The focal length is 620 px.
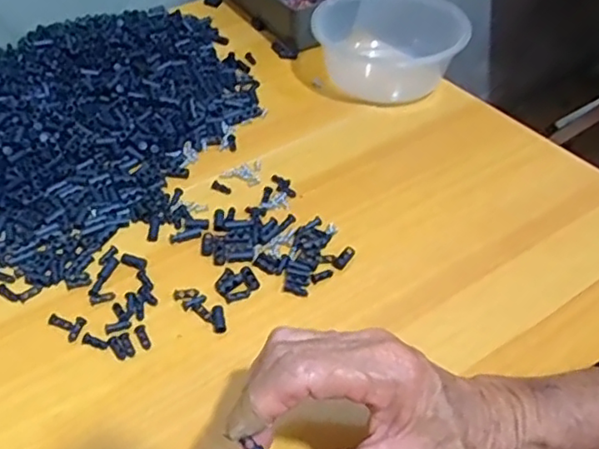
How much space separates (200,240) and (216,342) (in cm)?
9.1

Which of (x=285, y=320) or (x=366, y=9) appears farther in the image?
(x=366, y=9)

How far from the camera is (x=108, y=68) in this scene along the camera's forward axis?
601 millimetres

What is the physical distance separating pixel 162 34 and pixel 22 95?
16.8 cm

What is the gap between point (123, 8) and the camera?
2.251ft

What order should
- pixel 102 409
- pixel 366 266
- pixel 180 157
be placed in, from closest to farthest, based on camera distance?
pixel 102 409
pixel 366 266
pixel 180 157

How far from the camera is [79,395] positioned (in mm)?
366

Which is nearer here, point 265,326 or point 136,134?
point 265,326

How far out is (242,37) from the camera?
0.678 metres

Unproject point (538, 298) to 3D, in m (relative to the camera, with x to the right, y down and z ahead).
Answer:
(0.161, 0.051, 0.431)

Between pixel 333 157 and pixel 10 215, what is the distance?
0.266m

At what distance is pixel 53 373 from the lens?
14.77 inches

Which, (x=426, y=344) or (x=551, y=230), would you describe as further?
(x=551, y=230)

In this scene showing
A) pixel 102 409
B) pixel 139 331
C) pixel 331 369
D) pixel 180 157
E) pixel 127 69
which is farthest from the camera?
pixel 127 69

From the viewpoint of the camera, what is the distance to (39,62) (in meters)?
0.603

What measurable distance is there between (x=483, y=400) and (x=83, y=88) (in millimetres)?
452

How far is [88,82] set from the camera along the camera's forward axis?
58.3 cm

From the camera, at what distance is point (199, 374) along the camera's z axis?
38.1 cm

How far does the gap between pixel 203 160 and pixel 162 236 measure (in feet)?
0.311

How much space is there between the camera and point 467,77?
1.236m

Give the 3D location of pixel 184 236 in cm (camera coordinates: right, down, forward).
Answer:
(-8.8, 1.0, 46.2)

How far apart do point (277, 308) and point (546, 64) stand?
48.53 inches

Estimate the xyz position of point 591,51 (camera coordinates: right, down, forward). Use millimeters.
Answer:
(628, -375, 1388)
